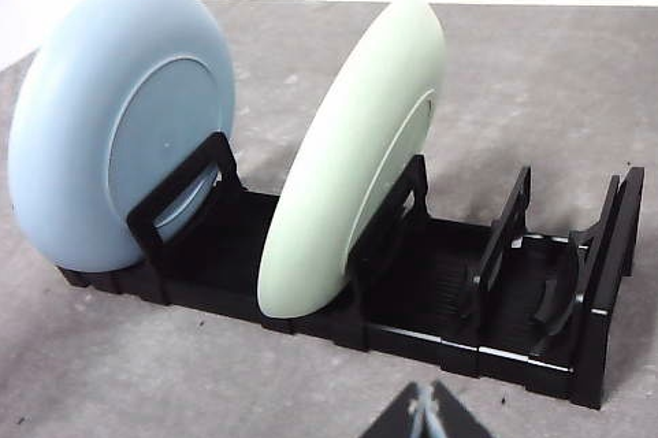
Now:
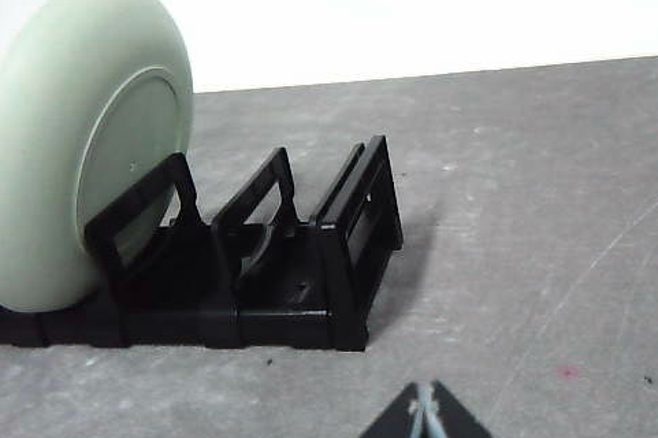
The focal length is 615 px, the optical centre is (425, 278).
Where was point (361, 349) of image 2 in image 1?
[596, 407]
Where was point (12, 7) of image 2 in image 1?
out of view
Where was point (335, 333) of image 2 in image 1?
[573, 388]
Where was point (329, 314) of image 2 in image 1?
[570, 370]
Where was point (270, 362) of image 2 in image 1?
[503, 401]
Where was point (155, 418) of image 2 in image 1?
out of view
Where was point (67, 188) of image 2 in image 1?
[347, 236]
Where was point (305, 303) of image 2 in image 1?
[548, 355]
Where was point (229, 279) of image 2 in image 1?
[477, 324]
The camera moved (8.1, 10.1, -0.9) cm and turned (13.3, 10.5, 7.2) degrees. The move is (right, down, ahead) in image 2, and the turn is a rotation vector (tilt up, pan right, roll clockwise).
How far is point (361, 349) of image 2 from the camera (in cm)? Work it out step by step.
Match in image 1: (596, 407)
Lens distortion: small
With the camera's turn undone = (596, 407) rotated by (-13.3, -10.5, -7.2) degrees = (512, 542)
Shift in y = 542 - 349 = 193 px
Pixels from centre = 542 - 278 = 264 px
Depth = (focal length * move down - pixels from centre * move ahead) / shift = (615 * 10.1 - 264 * (-0.9)) / 193 = (6211.5 - (-237.6)) / 193 = 6449.1 / 193 = 33.4 cm
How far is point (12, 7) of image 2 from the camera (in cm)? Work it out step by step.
Match in image 1: out of view, so can't triangulate
Depth ~ 78.9 cm
